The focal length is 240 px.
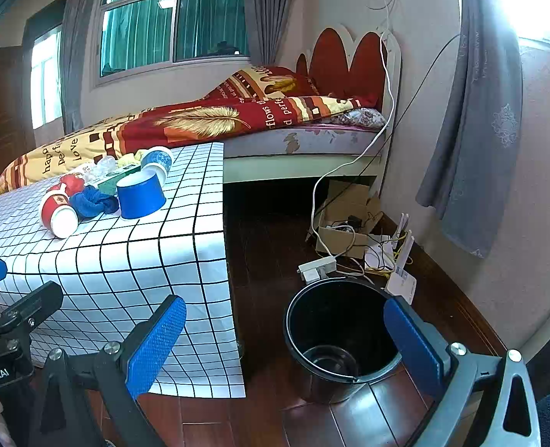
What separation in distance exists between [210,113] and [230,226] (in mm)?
536

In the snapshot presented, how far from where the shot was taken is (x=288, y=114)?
78.0cm

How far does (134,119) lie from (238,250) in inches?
27.10

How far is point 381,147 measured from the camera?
0.930 metres

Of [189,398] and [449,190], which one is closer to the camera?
[189,398]

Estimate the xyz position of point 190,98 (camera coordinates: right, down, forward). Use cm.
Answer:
(-78.9, -115.3, 186.8)

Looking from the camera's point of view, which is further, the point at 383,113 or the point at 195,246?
the point at 383,113

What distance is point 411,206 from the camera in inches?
34.48

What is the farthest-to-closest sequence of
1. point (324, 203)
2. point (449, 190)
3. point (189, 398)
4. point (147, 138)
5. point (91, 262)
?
point (324, 203) > point (147, 138) > point (449, 190) > point (189, 398) > point (91, 262)

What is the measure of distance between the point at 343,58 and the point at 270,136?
0.819m

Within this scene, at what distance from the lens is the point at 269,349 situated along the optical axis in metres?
0.582

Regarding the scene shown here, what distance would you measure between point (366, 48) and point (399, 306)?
1249 millimetres

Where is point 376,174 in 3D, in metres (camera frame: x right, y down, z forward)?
(0.470, -0.229, 1.016)

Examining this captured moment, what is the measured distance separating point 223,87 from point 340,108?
1.234 m

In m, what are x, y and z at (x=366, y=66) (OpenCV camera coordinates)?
(0.435, -0.769, 0.896)

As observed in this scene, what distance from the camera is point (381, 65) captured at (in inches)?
31.18

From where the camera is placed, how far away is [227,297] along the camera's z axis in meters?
0.329

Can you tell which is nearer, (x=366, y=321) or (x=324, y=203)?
(x=366, y=321)

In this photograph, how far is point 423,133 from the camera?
2.425 ft

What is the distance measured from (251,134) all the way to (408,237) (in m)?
0.670

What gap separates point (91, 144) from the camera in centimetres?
62.8

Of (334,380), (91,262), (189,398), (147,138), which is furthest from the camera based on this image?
(147,138)

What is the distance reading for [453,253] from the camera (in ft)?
2.181
